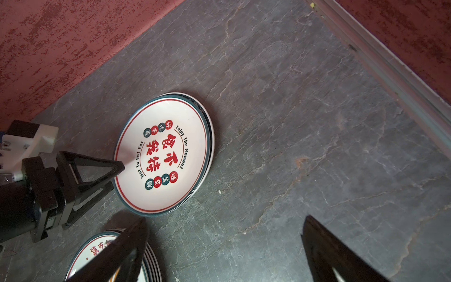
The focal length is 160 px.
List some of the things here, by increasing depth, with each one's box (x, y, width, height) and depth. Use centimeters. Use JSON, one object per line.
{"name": "white plate", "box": [66, 231, 85, 51], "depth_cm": 26.5}
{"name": "white plate", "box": [114, 95, 97, 121], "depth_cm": 29.4}

